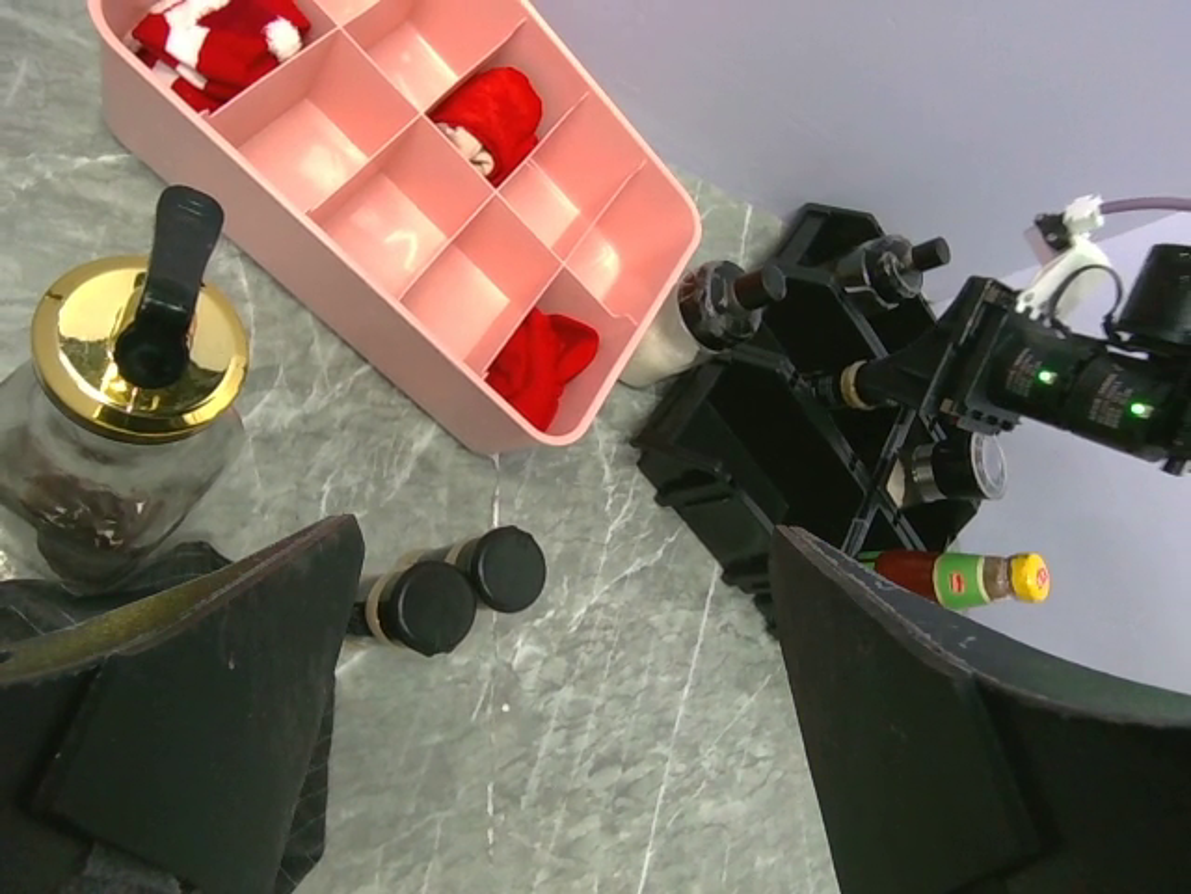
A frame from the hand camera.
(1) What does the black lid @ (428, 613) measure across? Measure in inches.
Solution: 1.6 in
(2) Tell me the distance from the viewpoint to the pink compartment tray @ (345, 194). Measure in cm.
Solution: 41.2 cm
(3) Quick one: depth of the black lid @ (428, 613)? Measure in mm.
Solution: 317 mm
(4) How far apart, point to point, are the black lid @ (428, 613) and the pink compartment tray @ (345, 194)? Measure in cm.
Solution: 24.7 cm
